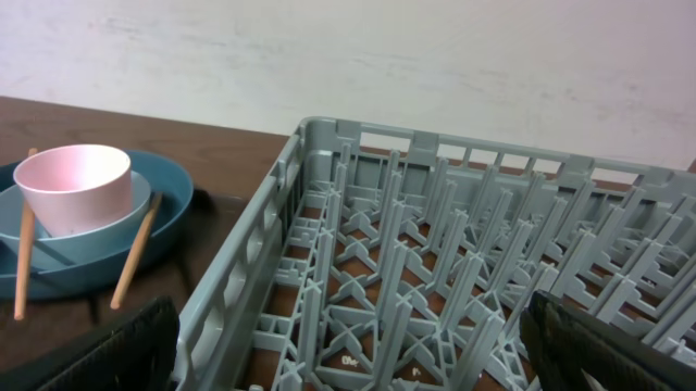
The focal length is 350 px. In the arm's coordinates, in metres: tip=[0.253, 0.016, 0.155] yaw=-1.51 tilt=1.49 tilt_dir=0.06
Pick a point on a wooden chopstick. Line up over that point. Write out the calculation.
Wooden chopstick: at (146, 226)
Spot straight below the gripper: below the image
Gap right in the image: about -0.154 m
Gap up in the image: about 0.168 m
Image right, in the arm's axes = (cos(yaw), sin(yaw)) = (cos(-1.51), sin(-1.51)) = (0.061, -0.998)
Image up, in the arm's axes = (-sin(yaw), cos(yaw)) = (0.998, 0.061)
Move = gap right * image right + gap up * image up = -0.154 * (0.061, -0.998) + 0.168 * (0.998, 0.061) = (0.158, 0.164) m
Goal = tip + move = (0.253, 0.016) + (0.158, 0.164) = (0.411, 0.180) m
Length of the move = sqrt(0.158^2 + 0.164^2) = 0.228 m
Lined up before the move (within 0.02 m)? 0.228 >= 0.02, so no
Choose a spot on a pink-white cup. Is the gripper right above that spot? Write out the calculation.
Pink-white cup: at (73, 178)
Spot straight below the gripper: below the image
Gap right in the image: about -0.226 m
Gap up in the image: about 0.197 m
Image right, in the arm's axes = (cos(yaw), sin(yaw)) = (cos(-1.51), sin(-1.51)) = (0.061, -0.998)
Image up, in the arm's axes = (-sin(yaw), cos(yaw)) = (0.998, 0.061)
Move = gap right * image right + gap up * image up = -0.226 * (0.061, -0.998) + 0.197 * (0.998, 0.061) = (0.183, 0.238) m
Goal = tip + move = (0.253, 0.016) + (0.183, 0.238) = (0.436, 0.254) m
Length of the move = sqrt(0.183^2 + 0.238^2) = 0.300 m
Lined up (within 0.02 m)? 0.300 >= 0.02, so no
